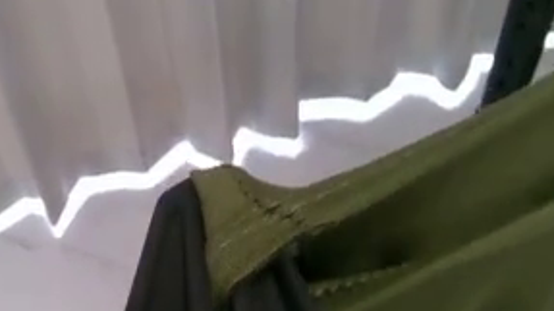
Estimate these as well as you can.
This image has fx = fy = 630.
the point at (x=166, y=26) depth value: 1.2 meters
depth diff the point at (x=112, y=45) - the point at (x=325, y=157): -0.3 meters
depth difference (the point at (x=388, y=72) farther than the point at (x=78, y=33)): 0.4 meters
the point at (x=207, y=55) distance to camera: 1.3 meters
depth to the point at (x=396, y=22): 1.5 meters
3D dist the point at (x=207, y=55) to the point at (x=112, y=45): 0.2 meters
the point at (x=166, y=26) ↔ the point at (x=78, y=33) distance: 0.2 meters
